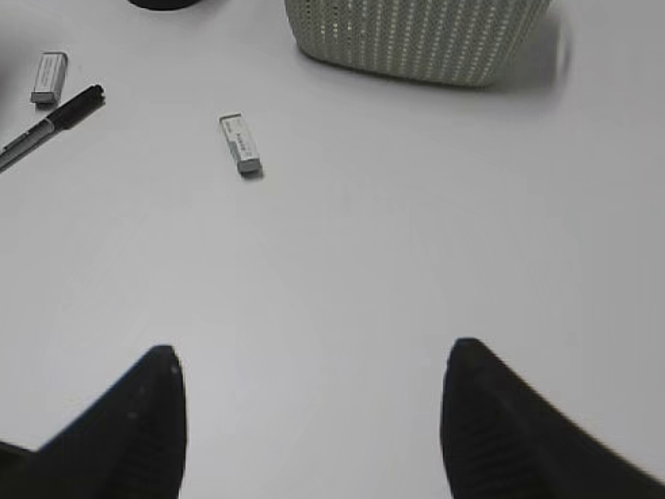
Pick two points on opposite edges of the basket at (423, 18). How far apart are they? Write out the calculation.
Physical size ≈ 17.9 cm
Edges: (290, 21), (535, 21)
Size in the image = 535 − 290 = 245 px
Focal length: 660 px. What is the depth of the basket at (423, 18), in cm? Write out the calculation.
Depth = focal length × physical size / size in the image = 660 × 17.9 / 245 = 48.2 cm
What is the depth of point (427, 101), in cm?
51.3
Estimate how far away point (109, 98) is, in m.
0.498
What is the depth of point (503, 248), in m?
0.429
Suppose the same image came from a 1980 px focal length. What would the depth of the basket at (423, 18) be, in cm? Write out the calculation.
Depth = focal length × physical size / size in the image = 1980 × 17.9 / 245 = 144.7 cm
